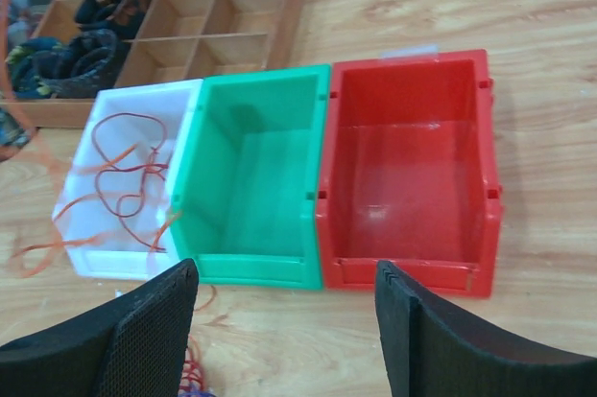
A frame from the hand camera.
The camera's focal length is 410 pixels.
Question: Left/right offset of the glossy red bin near (410, 189) with respect to the end effector? A rough figure will do.
Answer: 99 mm right, more or less.

Question: What's the horizontal offset of the wooden divided tray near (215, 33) from the tool tip in this view? A rough figure will do.
Answer: Around 98 mm left.

Question: I want to know the distance between the gripper fingertips and the green plastic bin near (243, 196). A rough figure will do.
Answer: Something like 267 mm.

Question: Compute the depth of the glossy red bin near (410, 189) in camera coordinates. A rough figure will do.
Answer: The depth is 362 mm.

Question: How far are the pincers' tips from the white plastic bin near (113, 259)? A rough figure will do.
Answer: Roughly 279 mm.

Question: What depth does the camera see the wooden divided tray at? A rough figure will do.
Answer: Close to 478 mm.

